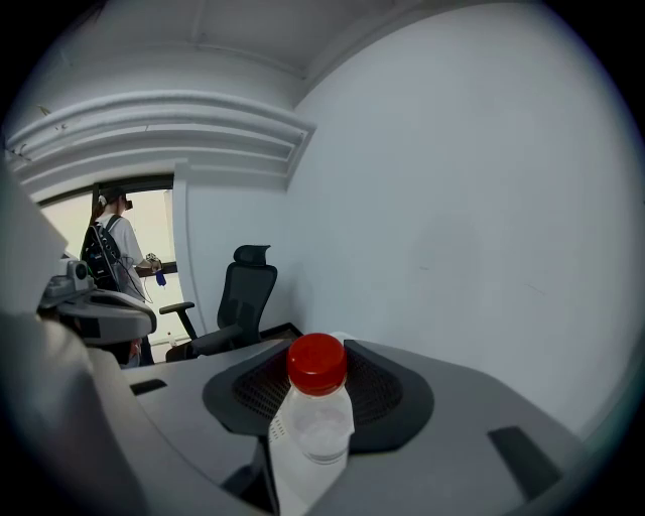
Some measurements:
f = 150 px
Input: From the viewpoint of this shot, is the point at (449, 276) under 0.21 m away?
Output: no
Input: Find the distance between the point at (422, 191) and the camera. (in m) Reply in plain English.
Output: The camera is separated from the point at (422, 191) by 0.528 m.
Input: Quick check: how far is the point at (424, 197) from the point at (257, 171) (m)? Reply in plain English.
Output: The direct distance between the point at (424, 197) and the point at (257, 171) works out to 1.374 m.
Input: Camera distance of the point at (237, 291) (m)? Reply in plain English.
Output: Along the camera's viewing axis, the point at (237, 291) is 1.092 m out.
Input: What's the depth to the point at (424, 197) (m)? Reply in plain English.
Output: The scene depth at the point at (424, 197) is 0.526 m.
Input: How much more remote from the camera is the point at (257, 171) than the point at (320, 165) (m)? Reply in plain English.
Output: The distance from the camera to the point at (257, 171) minus the distance to the point at (320, 165) comes out to 0.257 m.
